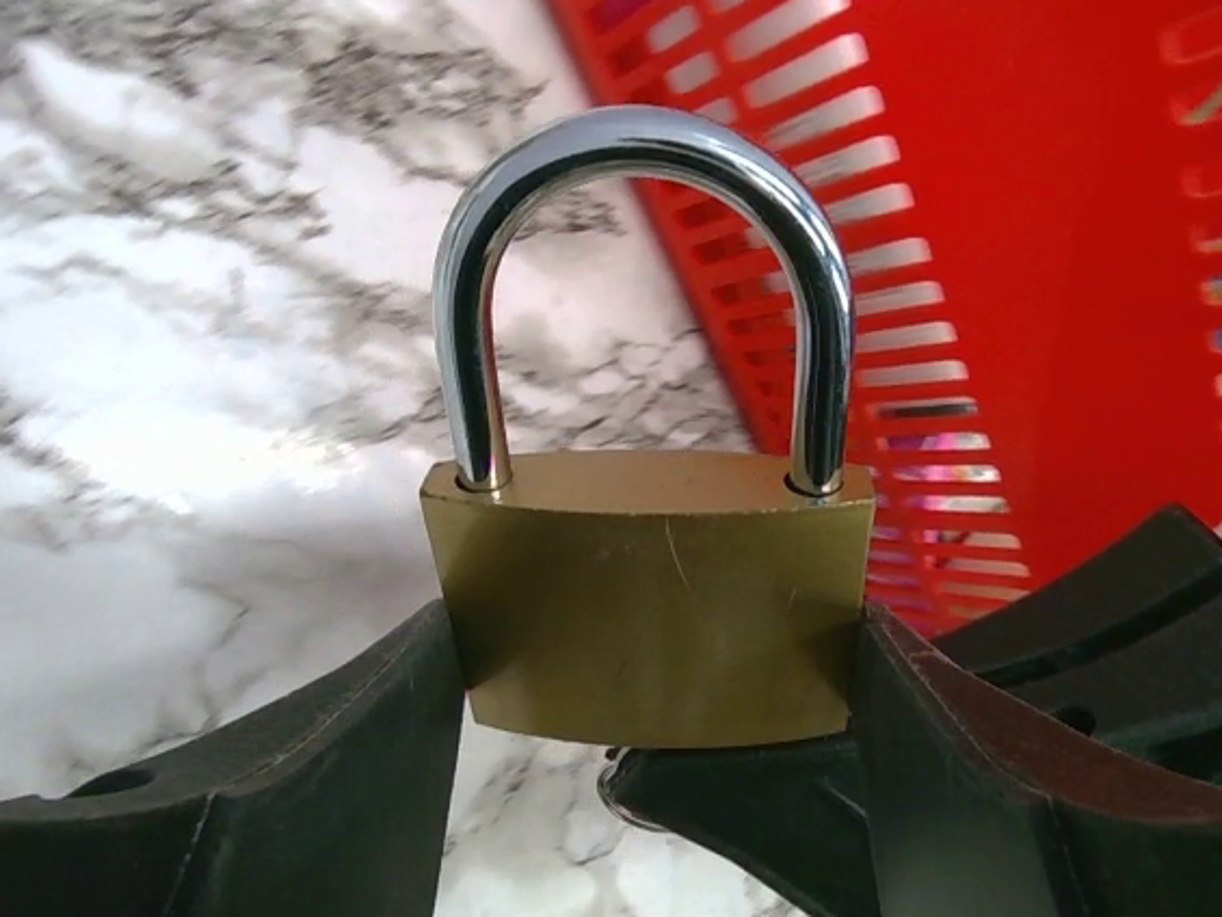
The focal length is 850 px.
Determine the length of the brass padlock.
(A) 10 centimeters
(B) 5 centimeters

A

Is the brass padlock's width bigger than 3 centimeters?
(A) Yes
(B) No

A

